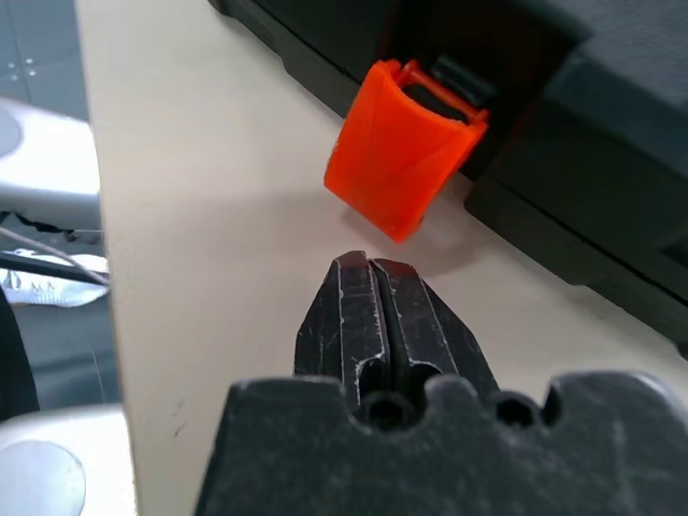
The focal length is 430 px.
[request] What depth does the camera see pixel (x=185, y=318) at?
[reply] around 11.9cm
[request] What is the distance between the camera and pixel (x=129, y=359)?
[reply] around 11.5cm
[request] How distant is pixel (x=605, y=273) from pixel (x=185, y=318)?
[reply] around 11.2cm
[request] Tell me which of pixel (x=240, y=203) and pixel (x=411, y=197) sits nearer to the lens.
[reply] pixel (x=411, y=197)
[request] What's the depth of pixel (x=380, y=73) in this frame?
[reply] around 9.2cm
